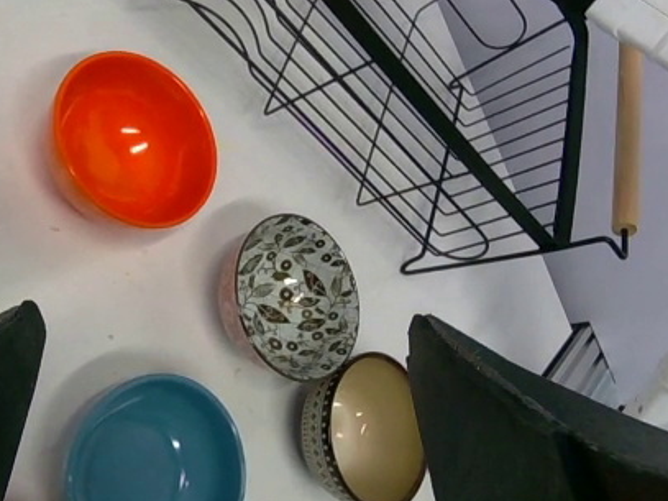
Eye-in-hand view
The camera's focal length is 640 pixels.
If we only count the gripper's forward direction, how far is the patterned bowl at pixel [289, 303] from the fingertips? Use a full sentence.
Only counting the approach direction, the patterned bowl at pixel [289, 303] is forward of the fingertip plane by 8.0 inches.
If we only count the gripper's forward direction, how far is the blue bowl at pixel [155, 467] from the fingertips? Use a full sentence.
Only counting the approach direction, the blue bowl at pixel [155, 467] is forward of the fingertip plane by 2.6 inches.
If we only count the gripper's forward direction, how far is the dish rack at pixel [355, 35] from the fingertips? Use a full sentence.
Only counting the approach direction, the dish rack at pixel [355, 35] is forward of the fingertip plane by 11.1 inches.
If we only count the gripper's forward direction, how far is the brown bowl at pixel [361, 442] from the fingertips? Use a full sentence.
Only counting the approach direction, the brown bowl at pixel [361, 442] is forward of the fingertip plane by 4.9 inches.
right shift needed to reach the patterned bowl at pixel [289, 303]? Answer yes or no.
yes
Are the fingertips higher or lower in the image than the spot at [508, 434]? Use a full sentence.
The fingertips are higher in the image.
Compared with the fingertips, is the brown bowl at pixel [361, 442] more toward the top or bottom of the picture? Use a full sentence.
The brown bowl at pixel [361, 442] is closer to the bottom edge than the fingertips.
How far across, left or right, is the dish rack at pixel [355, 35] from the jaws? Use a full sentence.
To be in line with the dish rack at pixel [355, 35], the fingertips should slide 2.7 inches to the right.
